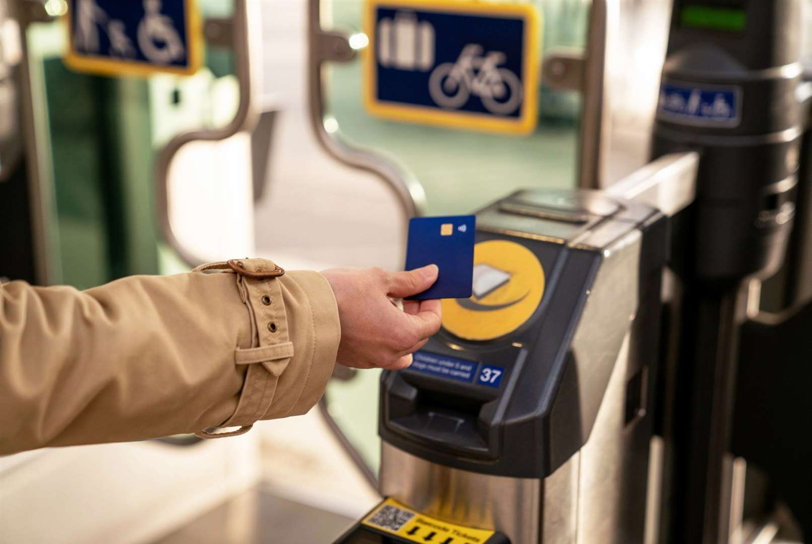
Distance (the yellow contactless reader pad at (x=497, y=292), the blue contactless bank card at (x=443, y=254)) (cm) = 9
